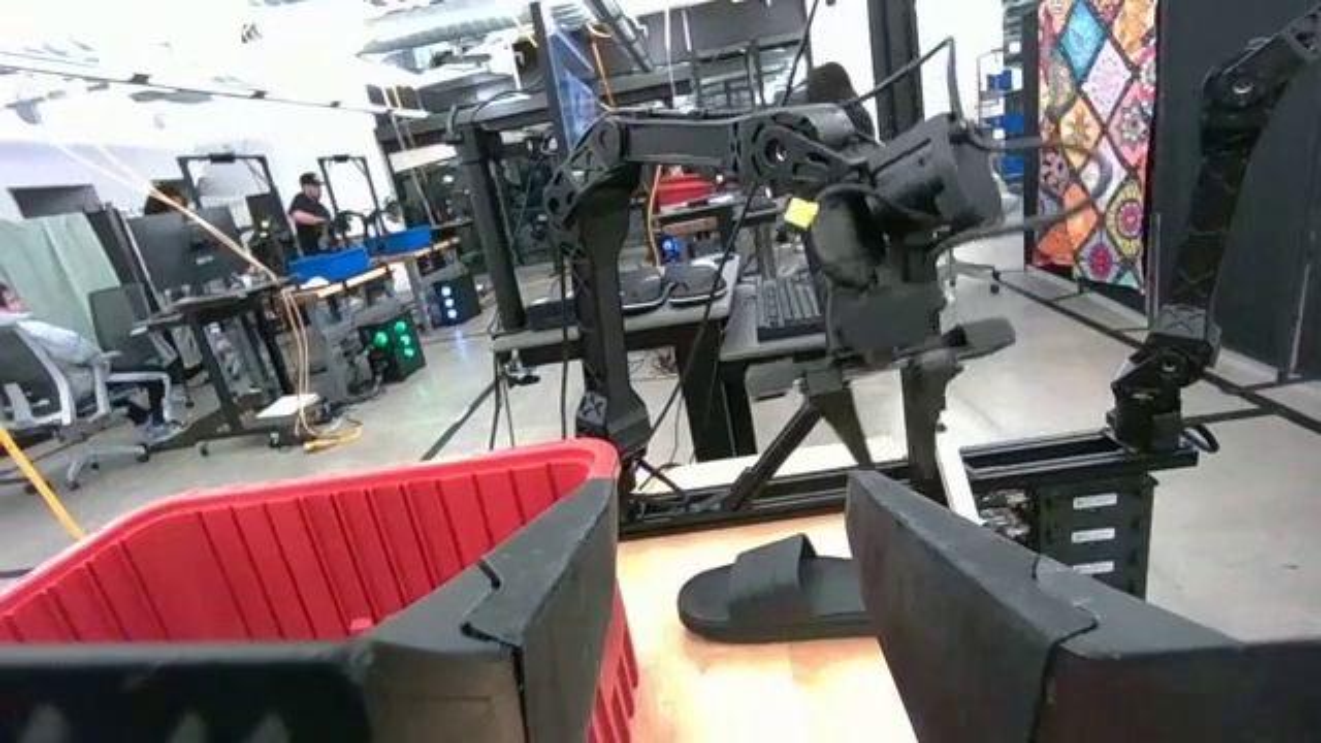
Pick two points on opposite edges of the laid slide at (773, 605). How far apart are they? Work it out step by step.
Real size ~ 8.5 cm
Opposite edges: (770, 543), (776, 640)
Size in pixels = sqrt((776 - 770)**2 + (640 - 543)**2) = 97 px
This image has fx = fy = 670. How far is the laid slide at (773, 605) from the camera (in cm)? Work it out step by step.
Depth = focal length * real size / size in pixels = 670 * 8.5 / 97 = 58.7 cm
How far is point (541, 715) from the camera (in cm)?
6.6
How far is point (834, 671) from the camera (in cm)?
54.3
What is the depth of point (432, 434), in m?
3.63
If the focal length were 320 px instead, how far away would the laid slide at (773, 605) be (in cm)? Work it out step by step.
Depth = focal length * real size / size in pixels = 320 * 8.5 / 97 = 28.0 cm
